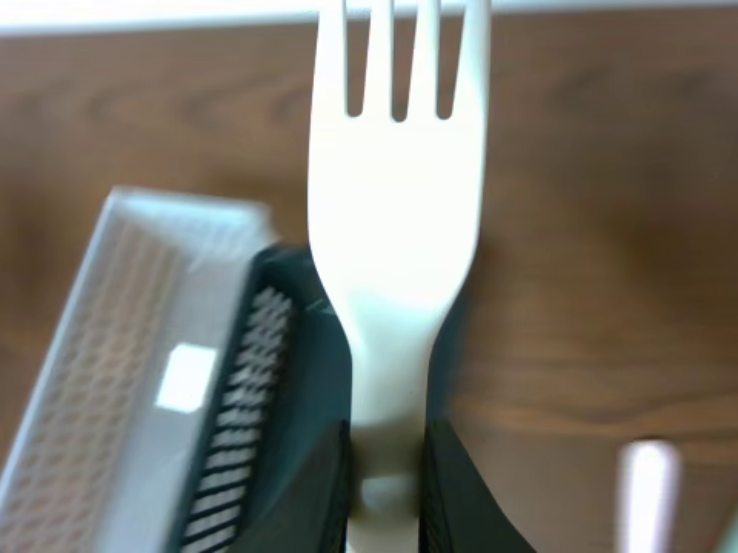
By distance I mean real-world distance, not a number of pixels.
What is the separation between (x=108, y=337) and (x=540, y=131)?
0.362 meters

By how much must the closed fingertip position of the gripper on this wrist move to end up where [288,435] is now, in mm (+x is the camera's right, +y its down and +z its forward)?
(-60, 79, 264)

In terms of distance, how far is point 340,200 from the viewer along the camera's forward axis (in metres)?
0.100

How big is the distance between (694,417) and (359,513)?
1.007 feet

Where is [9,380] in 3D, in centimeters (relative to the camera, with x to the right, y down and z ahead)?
(-30.8, 8.9, 43.4)

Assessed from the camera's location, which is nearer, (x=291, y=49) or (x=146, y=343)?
(x=146, y=343)

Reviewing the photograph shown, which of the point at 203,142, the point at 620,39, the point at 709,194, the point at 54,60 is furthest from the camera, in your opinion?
the point at 54,60

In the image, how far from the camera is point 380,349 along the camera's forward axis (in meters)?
0.091

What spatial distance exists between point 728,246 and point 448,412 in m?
0.222

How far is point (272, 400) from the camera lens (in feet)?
1.181

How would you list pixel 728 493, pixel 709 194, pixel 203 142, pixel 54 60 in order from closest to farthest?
1. pixel 728 493
2. pixel 709 194
3. pixel 203 142
4. pixel 54 60

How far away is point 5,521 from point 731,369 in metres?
0.469

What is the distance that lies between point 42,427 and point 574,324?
14.24 inches

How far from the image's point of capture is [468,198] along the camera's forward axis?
99 millimetres

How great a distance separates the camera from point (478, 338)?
0.352m

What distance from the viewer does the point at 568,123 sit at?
1.253 ft

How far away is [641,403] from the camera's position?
31.6 cm

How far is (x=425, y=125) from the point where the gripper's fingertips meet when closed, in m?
0.066

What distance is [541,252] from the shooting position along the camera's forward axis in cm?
35.9

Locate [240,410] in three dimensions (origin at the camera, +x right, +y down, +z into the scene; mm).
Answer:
(-81, 85, 317)

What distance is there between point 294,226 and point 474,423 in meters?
0.207

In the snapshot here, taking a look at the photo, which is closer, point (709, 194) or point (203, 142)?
point (709, 194)

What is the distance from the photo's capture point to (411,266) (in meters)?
0.097

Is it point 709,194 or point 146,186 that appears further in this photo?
point 146,186

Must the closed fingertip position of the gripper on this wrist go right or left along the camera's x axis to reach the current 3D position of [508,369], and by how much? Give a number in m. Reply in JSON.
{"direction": "right", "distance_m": 0.093}

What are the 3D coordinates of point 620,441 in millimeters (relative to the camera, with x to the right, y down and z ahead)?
(161, 106, 313)

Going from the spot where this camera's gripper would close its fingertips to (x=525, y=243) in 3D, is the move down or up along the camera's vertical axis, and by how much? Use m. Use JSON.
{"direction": "up", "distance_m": 0.059}
